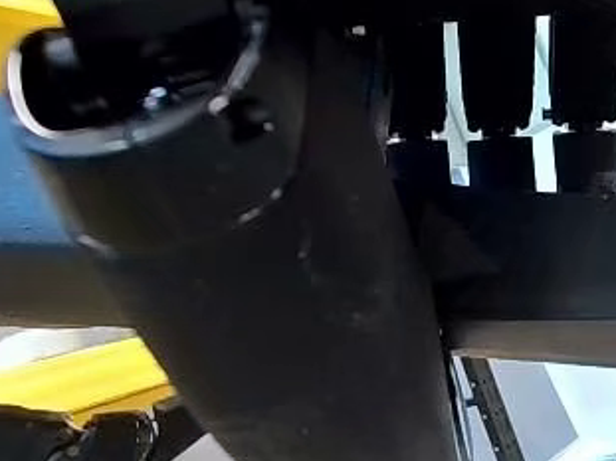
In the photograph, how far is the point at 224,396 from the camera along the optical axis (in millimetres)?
75

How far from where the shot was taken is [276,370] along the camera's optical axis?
0.071 meters

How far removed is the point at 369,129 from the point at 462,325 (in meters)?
0.036

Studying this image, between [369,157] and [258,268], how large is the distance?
1.6 cm

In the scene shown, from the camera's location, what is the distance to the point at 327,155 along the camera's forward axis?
60 millimetres

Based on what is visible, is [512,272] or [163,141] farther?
[512,272]

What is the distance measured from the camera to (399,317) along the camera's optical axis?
0.229 feet

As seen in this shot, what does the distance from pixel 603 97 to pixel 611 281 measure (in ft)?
0.113

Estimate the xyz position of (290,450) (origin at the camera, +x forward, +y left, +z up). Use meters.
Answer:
(0.080, 0.002, -0.029)

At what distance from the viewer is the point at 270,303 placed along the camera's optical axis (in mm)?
65

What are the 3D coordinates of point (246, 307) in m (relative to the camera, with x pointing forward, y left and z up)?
(0.065, 0.006, -0.008)

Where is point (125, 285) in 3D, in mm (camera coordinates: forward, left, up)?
(66, 18, -6)

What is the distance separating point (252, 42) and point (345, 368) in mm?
38

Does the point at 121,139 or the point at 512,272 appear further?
the point at 512,272

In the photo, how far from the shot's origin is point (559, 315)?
0.262ft

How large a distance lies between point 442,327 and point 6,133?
82mm

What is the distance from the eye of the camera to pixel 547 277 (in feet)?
0.270

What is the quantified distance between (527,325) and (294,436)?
0.117ft

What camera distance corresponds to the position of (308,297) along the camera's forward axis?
0.213ft

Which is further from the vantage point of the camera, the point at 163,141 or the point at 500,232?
the point at 500,232

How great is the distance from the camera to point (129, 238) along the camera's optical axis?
6.1cm
